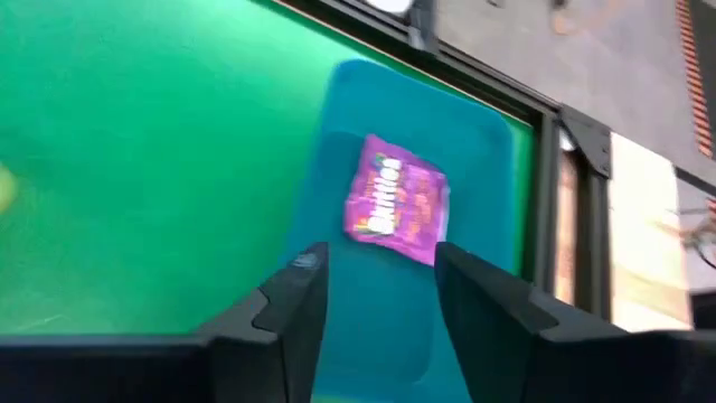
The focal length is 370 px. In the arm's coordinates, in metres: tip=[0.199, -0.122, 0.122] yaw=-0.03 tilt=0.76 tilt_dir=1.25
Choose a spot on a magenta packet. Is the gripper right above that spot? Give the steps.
Magenta packet: at (398, 213)
Spot straight below the gripper: (318, 303)
Offset right in the picture ~ 0.054 m
Offset up in the picture ~ 0.064 m
Picture right, in the arm's axes = (cos(yaw), sin(yaw)) = (cos(-0.03), sin(-0.03)) = (1.000, -0.030)
Picture up, in the arm's axes = (-sin(yaw), cos(yaw)) = (0.030, 1.000)
Move = offset right * picture right + offset up * picture up = 0.054 * (1.000, -0.030) + 0.064 * (0.030, 1.000) = (0.056, 0.062) m
New position = tip + move = (0.199, -0.122) + (0.056, 0.062) = (0.255, -0.060) m
Distance to move = sqrt(0.056**2 + 0.062**2) = 0.084 m
Lined up (within 0.02 m)? 0.084 >= 0.02, so no
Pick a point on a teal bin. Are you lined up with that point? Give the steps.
Teal bin: at (470, 146)
Spot straight below the gripper: (318, 303)
Offset right in the picture ~ 0.104 m
Offset up in the picture ~ 0.112 m
Picture right, in the arm's axes = (cos(yaw), sin(yaw)) = (cos(-0.03), sin(-0.03)) = (1.000, -0.030)
Picture up, in the arm's axes = (-sin(yaw), cos(yaw)) = (0.030, 1.000)
Move = offset right * picture right + offset up * picture up = 0.104 * (1.000, -0.030) + 0.112 * (0.030, 1.000) = (0.107, 0.109) m
New position = tip + move = (0.199, -0.122) + (0.107, 0.109) = (0.306, -0.013) m
Distance to move = sqrt(0.107**2 + 0.109**2) = 0.153 m
Lined up (within 0.02 m)? 0.153 >= 0.02, so no
